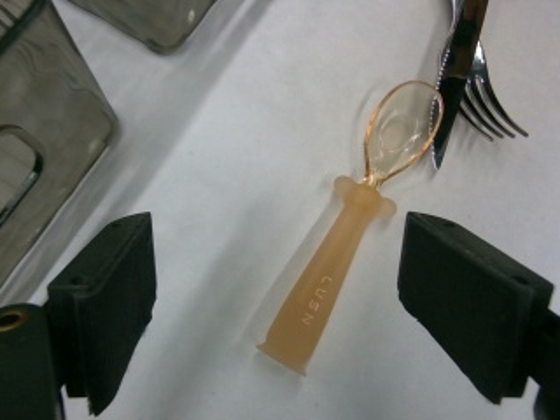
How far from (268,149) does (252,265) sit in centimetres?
5.1

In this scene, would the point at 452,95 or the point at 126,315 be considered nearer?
the point at 126,315

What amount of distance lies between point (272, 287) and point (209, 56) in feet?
0.359

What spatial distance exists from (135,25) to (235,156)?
0.071 m

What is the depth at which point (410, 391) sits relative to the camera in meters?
0.154

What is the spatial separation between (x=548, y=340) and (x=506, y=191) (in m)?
0.129

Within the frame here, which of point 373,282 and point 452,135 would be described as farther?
point 452,135

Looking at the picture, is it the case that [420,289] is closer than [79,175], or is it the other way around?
[420,289]

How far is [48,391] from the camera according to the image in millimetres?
47

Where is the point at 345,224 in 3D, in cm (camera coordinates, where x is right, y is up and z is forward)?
(2.6, -0.6, 15.9)

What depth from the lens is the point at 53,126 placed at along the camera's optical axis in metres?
0.116

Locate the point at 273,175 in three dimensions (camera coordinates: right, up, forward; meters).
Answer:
(-0.003, 0.015, 0.167)

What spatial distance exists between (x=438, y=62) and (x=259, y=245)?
125mm

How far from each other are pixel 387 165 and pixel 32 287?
6.23 inches

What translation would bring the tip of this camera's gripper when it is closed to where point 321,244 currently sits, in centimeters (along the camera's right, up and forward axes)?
(1.7, -0.6, 4.2)

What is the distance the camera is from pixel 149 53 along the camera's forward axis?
0.172 meters

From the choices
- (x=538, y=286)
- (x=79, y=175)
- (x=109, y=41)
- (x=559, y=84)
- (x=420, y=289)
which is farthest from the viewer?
(x=559, y=84)

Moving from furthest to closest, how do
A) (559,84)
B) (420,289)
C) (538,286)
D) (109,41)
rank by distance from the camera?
(559,84), (109,41), (420,289), (538,286)

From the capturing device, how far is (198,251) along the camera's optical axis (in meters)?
0.155

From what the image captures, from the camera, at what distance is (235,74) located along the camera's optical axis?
0.575ft

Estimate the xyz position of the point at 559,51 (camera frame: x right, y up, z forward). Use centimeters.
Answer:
(13.8, 7.9, 20.0)

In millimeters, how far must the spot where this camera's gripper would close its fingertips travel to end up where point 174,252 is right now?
60

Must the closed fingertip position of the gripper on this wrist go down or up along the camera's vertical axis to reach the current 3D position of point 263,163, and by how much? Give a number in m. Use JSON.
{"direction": "up", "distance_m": 0.028}

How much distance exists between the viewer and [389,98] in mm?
182

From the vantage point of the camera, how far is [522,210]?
0.178 meters

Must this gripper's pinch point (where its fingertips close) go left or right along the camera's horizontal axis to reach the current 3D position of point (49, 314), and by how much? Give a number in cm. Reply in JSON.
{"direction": "left", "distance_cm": 3.9}

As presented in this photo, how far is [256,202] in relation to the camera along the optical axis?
0.163 meters
